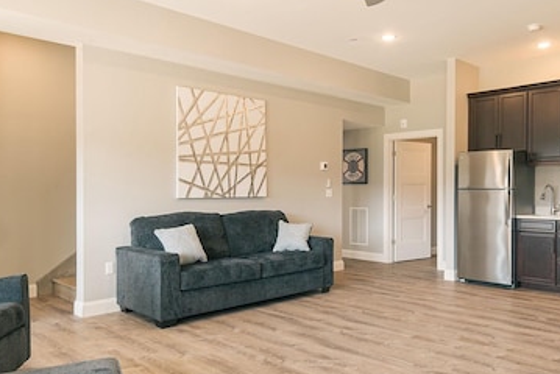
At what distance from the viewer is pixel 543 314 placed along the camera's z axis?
4.13 metres

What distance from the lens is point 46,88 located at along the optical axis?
562 cm

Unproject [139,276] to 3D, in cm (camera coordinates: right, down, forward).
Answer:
(-121, 79, 431)

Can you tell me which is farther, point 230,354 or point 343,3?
point 343,3

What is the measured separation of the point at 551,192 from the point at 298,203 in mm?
3241

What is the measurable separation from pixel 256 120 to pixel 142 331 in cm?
277

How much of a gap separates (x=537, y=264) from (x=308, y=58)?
11.9 ft

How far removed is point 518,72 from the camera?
599 centimetres

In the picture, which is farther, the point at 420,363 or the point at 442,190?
the point at 442,190

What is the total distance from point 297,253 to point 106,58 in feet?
8.85

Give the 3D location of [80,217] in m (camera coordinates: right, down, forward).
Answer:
(-1.83, 0.29, 4.64)

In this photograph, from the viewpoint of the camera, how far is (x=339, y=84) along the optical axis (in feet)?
19.9

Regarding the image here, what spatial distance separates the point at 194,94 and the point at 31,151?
1.90 m

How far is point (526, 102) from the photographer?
220 inches

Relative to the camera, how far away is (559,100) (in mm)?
5298

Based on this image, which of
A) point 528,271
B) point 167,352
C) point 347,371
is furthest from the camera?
point 528,271

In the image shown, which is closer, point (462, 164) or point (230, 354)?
point (230, 354)

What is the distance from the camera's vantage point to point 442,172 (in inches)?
261

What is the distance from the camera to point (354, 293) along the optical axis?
5.23 meters

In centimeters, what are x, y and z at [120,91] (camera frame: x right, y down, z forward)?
(-152, -93, 483)

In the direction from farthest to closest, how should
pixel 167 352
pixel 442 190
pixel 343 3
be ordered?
pixel 442 190 > pixel 343 3 > pixel 167 352

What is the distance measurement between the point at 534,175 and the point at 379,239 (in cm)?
259

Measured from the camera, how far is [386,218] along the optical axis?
24.1 feet
